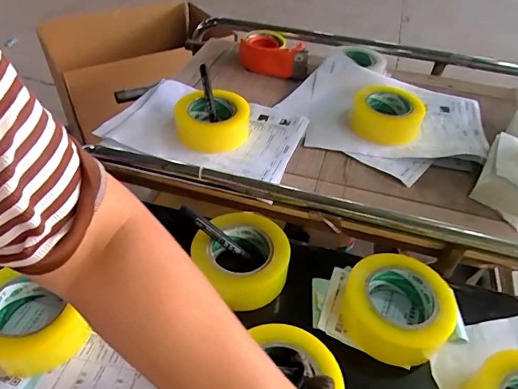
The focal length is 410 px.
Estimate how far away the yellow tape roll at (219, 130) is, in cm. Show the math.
Opposite edges: (174, 121), (249, 121)
Physical span parallel to the image plane ≈ 12.7 cm
Span in pixels = 249 − 174 = 75 px
Depth = focal length × physical span / span in pixels = 410 × 12.7 / 75 = 69.4 cm
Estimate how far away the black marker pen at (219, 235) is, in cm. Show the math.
Opposite edges: (180, 207), (248, 259)
Physical span parallel to the image plane ≈ 10.9 cm
Span in pixels = √((248 − 180)² + (259 − 207)²) = 86 px
Depth = focal length × physical span / span in pixels = 410 × 10.9 / 86 = 52.0 cm
